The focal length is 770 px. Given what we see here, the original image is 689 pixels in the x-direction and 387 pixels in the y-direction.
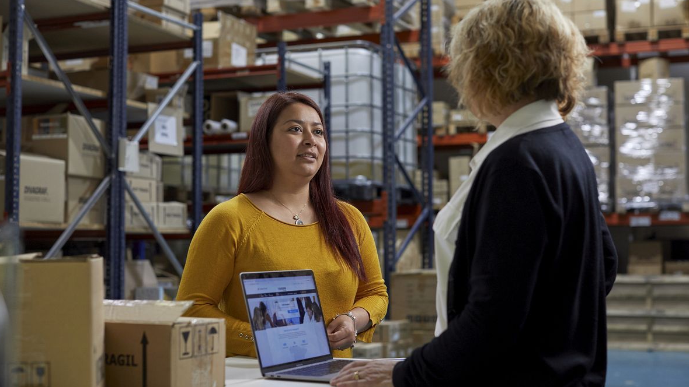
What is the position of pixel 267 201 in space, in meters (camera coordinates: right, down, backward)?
(-0.26, 0.03, -2.59)

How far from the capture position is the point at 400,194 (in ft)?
25.6

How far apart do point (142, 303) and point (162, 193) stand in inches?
163

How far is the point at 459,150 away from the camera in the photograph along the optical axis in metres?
10.7

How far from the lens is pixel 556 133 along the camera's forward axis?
4.91ft

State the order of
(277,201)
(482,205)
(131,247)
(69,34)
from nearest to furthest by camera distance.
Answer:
1. (482,205)
2. (277,201)
3. (69,34)
4. (131,247)

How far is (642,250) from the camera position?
8885 millimetres

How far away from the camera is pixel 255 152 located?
2633 millimetres

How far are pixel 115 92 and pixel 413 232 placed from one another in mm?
3197

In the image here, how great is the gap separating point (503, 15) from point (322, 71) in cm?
571

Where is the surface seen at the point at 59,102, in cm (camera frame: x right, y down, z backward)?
(-191, -61, -516)

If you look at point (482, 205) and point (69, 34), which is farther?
point (69, 34)

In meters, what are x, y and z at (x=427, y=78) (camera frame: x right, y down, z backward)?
(0.79, -1.10, -7.40)

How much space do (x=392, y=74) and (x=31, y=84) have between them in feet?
9.70

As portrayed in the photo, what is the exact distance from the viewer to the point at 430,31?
284 inches

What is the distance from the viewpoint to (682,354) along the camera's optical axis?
803cm

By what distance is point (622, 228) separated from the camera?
1014 centimetres

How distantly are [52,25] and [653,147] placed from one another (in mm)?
6370

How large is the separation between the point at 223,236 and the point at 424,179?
542 centimetres

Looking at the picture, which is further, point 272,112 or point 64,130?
point 64,130

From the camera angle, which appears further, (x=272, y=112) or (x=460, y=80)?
(x=272, y=112)

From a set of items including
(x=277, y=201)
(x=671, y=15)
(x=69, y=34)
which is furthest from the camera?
(x=671, y=15)

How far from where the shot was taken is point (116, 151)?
4.65 m
